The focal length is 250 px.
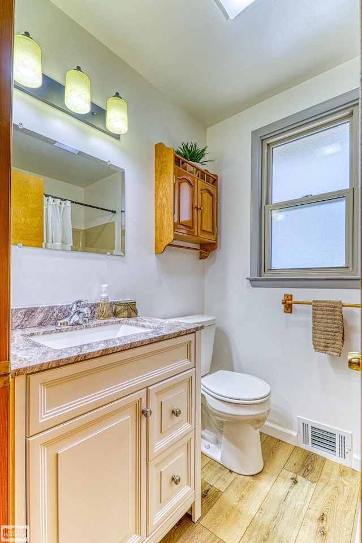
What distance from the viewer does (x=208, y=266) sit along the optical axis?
2238 millimetres

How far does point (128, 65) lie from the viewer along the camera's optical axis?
5.19ft

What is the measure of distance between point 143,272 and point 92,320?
51 centimetres

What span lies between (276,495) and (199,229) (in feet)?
5.38

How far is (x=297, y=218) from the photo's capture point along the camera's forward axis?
182cm

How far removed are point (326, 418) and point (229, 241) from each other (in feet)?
4.63

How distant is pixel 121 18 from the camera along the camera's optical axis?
1.30 meters

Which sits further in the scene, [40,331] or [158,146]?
[158,146]

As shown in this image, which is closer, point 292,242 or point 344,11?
point 344,11

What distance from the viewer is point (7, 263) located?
50cm

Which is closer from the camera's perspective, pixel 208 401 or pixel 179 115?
pixel 208 401

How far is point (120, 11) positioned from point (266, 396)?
220cm

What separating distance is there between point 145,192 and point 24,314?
1.03 meters

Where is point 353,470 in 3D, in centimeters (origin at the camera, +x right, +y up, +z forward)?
(102, -118, 147)

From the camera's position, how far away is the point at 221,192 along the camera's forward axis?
217 cm

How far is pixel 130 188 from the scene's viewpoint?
159 centimetres

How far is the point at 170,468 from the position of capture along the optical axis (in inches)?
40.3

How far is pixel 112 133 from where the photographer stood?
1.47m

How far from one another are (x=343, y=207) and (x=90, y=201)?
5.24 ft

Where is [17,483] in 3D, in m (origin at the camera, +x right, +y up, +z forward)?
(-0.39, -0.51, 0.59)

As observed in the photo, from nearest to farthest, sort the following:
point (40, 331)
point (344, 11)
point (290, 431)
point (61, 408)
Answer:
point (61, 408) < point (40, 331) < point (344, 11) < point (290, 431)

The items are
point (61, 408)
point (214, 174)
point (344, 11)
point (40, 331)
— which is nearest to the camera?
point (61, 408)

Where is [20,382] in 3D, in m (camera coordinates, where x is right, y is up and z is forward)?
(-0.39, -0.27, 0.60)
